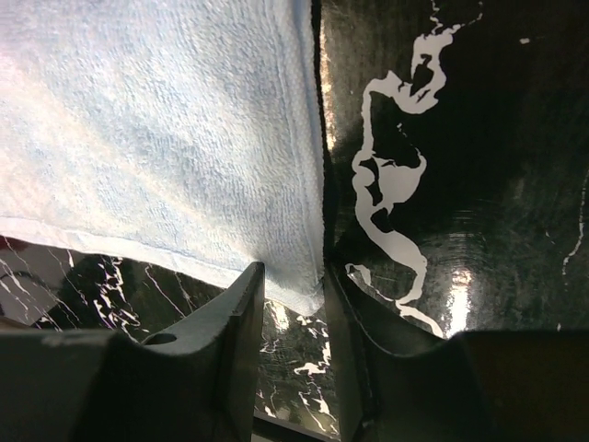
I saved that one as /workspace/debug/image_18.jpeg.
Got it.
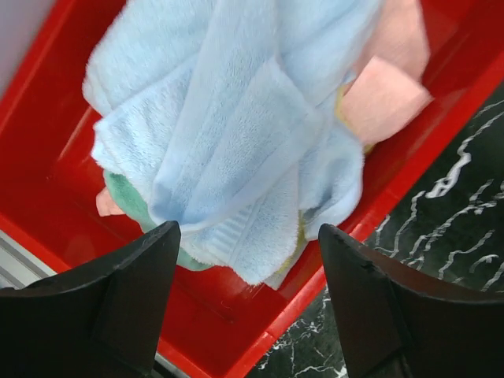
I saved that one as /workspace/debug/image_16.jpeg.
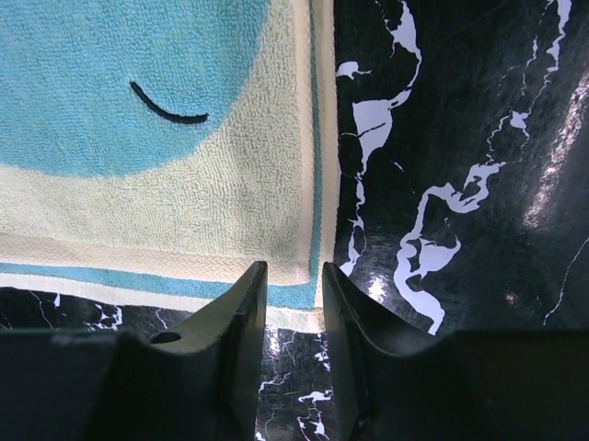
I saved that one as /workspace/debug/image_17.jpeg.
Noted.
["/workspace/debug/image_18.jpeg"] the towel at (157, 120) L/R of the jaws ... left
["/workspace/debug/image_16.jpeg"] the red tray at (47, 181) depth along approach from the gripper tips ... 13.1 cm
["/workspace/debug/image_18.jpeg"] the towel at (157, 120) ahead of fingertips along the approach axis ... 3.6 cm
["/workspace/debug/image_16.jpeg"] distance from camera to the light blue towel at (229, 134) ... 18.9 cm
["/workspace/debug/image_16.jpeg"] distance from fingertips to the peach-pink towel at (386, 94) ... 16.6 cm
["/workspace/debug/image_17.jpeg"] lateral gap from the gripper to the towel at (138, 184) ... left: 6.8 cm
